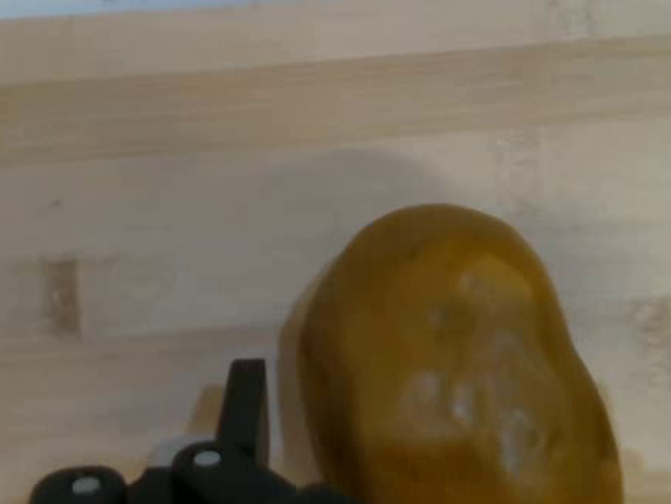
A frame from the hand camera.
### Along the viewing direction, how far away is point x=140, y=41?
265 mm.

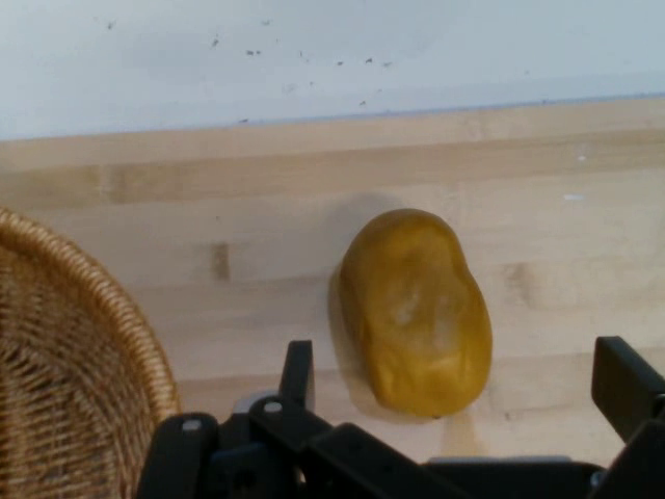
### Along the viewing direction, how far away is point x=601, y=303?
323 mm.

